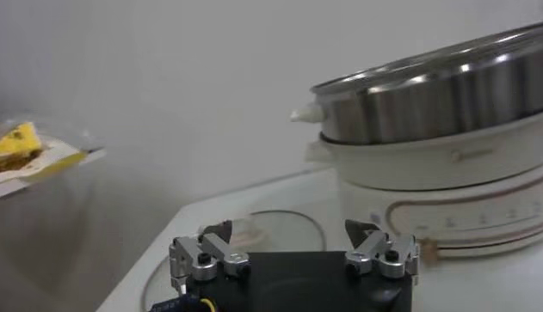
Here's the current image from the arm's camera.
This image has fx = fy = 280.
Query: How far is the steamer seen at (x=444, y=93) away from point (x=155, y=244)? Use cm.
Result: It comes to 57.2 centimeters.
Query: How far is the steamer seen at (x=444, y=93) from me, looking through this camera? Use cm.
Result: Maybe 25.9 centimeters.
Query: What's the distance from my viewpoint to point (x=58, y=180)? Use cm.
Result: I'd estimate 80.2 centimeters.
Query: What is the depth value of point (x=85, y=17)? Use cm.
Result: Somewhere near 68.0 centimeters.
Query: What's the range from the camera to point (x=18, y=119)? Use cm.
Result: 52.9 centimeters, roughly.
